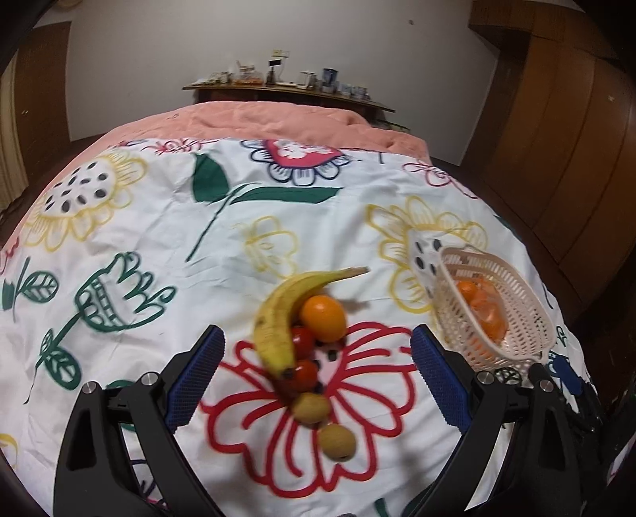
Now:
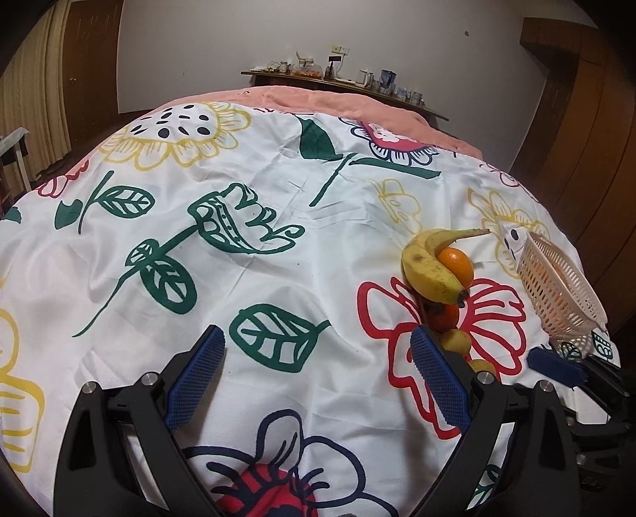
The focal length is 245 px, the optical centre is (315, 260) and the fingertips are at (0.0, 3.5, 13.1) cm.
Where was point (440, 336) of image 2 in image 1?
[290, 402]
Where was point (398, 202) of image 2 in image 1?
[271, 243]
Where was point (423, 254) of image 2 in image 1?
[267, 317]
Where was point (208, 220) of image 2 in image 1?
[89, 305]
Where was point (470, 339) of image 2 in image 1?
[327, 402]
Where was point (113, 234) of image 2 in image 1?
[34, 320]
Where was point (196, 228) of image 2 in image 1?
[79, 315]
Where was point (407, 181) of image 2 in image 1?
[288, 214]
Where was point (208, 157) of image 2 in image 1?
[102, 224]
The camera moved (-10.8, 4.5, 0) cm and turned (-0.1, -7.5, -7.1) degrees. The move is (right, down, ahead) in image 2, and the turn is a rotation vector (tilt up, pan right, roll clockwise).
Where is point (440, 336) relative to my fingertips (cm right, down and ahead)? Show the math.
Match in image 1: (290, 402)
Lens distortion: too large to triangulate
Estimated depth ≈ 16.9 cm
Right of the camera ≈ 9.9 cm
Down from the camera ≈ 6.0 cm
From the fingertips = (right, down, depth) - fingertips = (9.9, 6.0, 16.9) - (0.0, 3.5, 13.1) = (9.9, 2.5, 3.8) cm
If I closed now, would that point be between the fingertips? no
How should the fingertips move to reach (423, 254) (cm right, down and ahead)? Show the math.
Match in image 1: (267, 317)
Lens distortion: too large to triangulate
Estimated depth ≈ 18.9 cm
Right of the camera ≈ 8.9 cm
Down from the camera ≈ -0.5 cm
From the fingertips = (right, down, depth) - fingertips = (8.9, -0.5, 18.9) - (0.0, 3.5, 13.1) = (8.9, -4.0, 5.8) cm
If I closed now, would that point be between the fingertips? no
